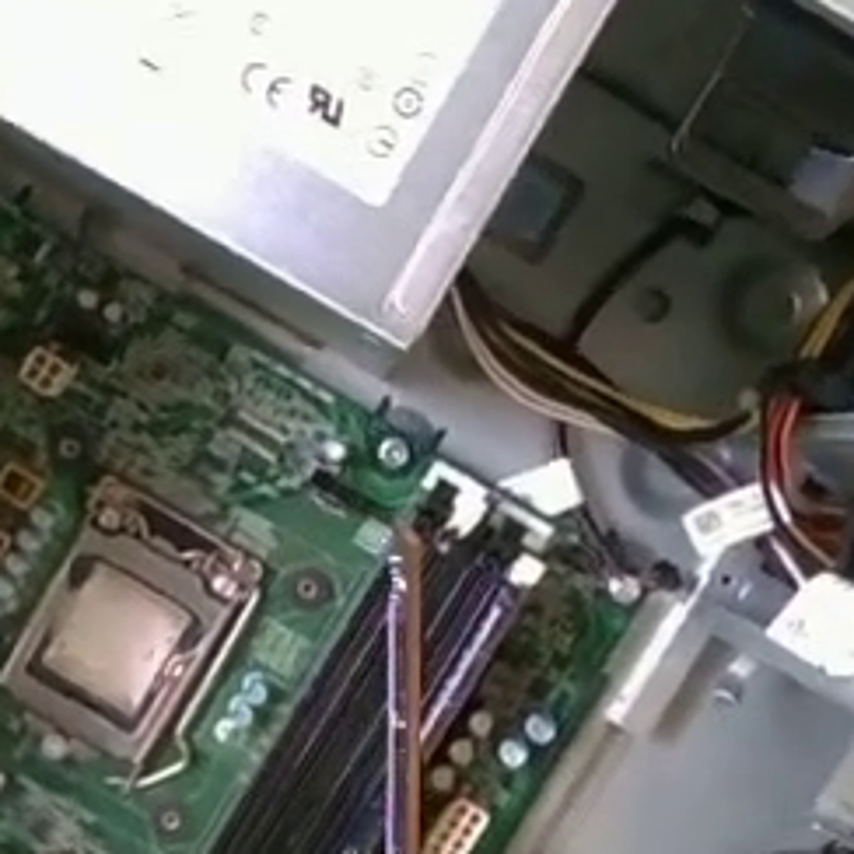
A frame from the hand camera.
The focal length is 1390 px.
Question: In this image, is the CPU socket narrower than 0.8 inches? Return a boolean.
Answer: False

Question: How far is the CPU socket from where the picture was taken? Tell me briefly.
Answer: Close to 14.8 inches.

